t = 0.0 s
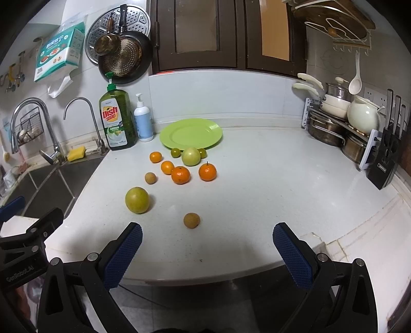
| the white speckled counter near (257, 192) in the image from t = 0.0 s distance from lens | 32.9 cm |
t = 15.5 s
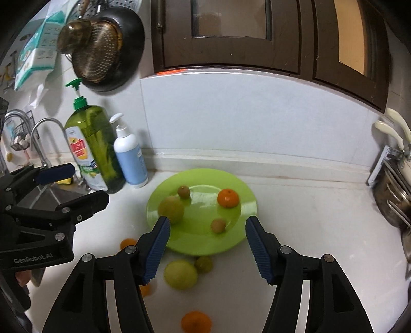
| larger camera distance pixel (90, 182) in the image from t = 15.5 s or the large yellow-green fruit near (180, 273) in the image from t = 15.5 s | pixel (90, 182) in the image from t = 15.5 s |
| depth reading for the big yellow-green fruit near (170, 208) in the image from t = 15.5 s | 26.6 cm |
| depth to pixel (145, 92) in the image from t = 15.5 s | 30.3 cm |
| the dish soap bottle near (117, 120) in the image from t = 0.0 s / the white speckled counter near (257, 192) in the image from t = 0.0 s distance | 49.0 cm |
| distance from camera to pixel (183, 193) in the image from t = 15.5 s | 33.0 cm |
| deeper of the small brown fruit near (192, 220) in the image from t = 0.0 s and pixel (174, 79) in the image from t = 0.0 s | pixel (174, 79) in the image from t = 0.0 s |
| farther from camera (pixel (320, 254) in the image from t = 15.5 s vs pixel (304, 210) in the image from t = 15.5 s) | pixel (304, 210) in the image from t = 15.5 s |
